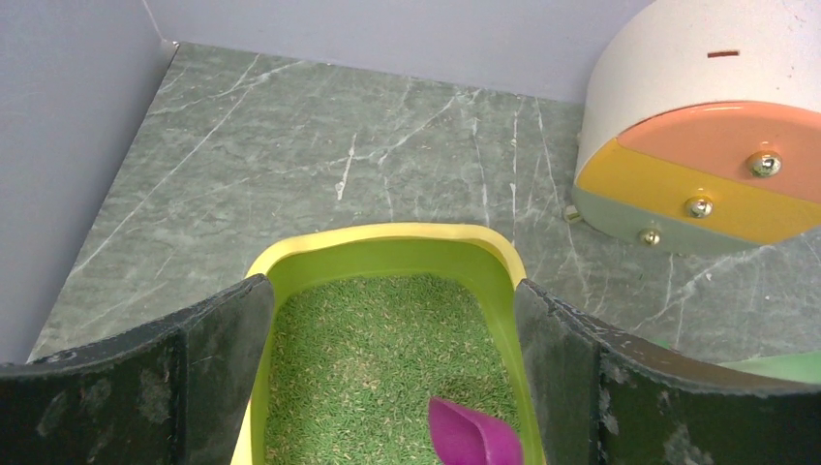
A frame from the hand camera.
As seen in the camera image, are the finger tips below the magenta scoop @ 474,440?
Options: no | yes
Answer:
no
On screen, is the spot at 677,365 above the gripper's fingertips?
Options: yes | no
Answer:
no
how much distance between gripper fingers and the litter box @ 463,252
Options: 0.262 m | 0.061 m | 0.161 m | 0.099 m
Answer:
0.262 m
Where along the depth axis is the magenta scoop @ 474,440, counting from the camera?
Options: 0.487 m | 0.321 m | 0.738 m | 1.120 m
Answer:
0.321 m
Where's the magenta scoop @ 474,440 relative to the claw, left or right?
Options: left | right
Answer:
right
